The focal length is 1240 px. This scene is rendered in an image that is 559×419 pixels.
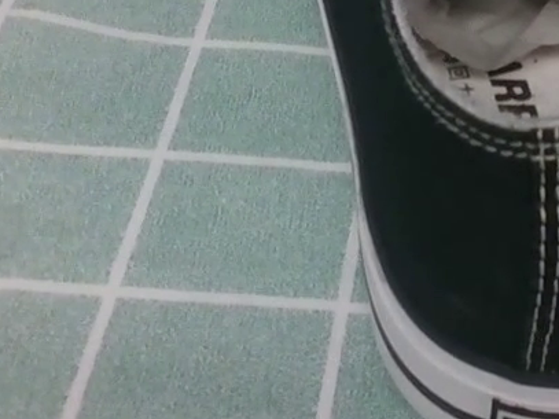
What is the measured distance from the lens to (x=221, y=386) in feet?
0.828

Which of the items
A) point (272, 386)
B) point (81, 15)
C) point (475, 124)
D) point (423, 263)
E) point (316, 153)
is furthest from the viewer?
point (81, 15)

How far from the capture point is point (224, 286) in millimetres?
269

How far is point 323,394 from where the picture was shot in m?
0.249

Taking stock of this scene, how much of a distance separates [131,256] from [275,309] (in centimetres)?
3.5

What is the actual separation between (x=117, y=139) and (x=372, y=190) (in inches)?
3.39

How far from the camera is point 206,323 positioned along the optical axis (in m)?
0.263

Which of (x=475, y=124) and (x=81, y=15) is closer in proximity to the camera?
(x=475, y=124)

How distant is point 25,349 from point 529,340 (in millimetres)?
108

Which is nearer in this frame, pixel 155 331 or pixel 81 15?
pixel 155 331

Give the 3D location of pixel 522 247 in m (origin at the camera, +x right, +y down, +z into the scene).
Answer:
(0.038, 0.006, 0.193)

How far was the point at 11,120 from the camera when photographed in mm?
306

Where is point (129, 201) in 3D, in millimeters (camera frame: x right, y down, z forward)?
(-33, -2, 287)

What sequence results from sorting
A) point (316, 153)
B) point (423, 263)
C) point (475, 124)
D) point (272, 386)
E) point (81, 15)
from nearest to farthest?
point (475, 124) → point (423, 263) → point (272, 386) → point (316, 153) → point (81, 15)

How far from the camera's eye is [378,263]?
0.775 ft

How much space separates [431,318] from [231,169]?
3.38 inches

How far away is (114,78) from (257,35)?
3.7cm

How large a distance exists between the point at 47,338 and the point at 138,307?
18 mm

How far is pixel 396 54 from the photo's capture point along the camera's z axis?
217 mm

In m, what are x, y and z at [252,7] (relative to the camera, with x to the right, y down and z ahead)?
(-0.007, -0.053, 0.328)

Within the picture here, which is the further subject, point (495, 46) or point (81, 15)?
point (81, 15)

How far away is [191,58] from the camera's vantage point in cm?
31.6

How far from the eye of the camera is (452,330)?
0.708ft
